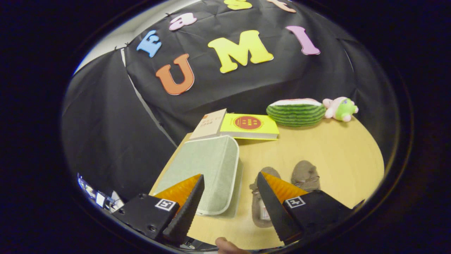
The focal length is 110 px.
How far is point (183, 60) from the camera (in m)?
0.60
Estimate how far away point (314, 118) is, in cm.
39.2
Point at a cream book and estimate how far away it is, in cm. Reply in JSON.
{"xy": [209, 125], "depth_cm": 57.9}
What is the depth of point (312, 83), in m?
0.53
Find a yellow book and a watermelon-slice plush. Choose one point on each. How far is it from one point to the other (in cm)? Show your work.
Yellow book: pixel (250, 126), depth ≈ 50.6 cm
Watermelon-slice plush: pixel (295, 112), depth ≈ 42.2 cm
Offset in the image plane ≈ 20.2 cm
Depth offset = 50.6 − 42.2 = 8.4 cm
Distance = √(offset in the image plane² + depth offset²) = √(20.2² + 8.4²) = 21.9 cm
